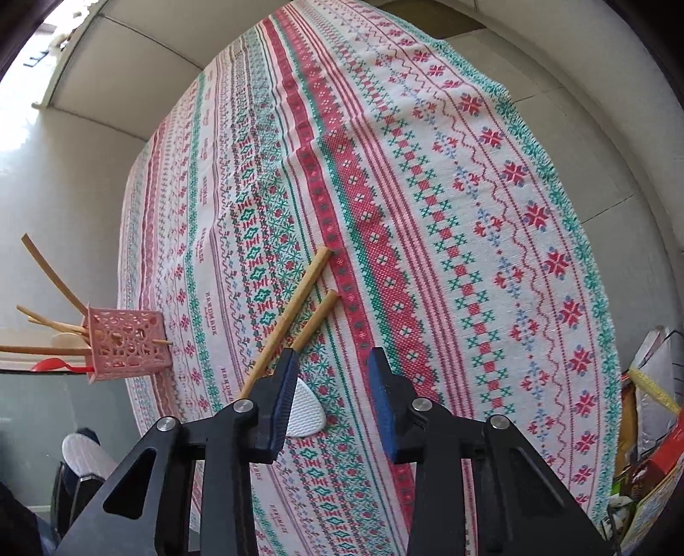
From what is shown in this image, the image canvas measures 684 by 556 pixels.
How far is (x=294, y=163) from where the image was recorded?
0.609ft

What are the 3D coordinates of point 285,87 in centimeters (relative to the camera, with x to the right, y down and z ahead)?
(-5.2, -21.2, 21.3)

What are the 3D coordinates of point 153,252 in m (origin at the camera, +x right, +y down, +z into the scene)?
(-0.261, -0.052, 0.311)

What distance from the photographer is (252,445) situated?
6.5cm

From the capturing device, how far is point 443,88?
0.135 metres

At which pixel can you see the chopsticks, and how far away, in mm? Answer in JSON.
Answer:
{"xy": [289, 314], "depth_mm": 177}

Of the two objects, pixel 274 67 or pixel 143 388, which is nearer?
pixel 274 67

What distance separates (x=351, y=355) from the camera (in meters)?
0.161

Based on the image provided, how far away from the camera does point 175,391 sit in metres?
0.254

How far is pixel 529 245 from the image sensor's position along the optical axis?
0.114 metres

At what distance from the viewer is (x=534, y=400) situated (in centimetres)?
10.6

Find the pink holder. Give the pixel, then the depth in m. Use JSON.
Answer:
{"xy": [128, 342], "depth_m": 0.215}

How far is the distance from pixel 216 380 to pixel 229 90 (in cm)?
36.9

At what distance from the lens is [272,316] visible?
19.0cm

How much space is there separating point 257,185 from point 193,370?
193 mm

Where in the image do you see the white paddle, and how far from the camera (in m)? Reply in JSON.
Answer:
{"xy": [306, 410], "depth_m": 0.169}

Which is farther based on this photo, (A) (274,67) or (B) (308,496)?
(A) (274,67)

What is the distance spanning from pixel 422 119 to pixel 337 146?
0.065 m

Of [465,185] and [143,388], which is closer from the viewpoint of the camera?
[465,185]

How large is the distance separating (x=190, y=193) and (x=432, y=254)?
28.6 centimetres
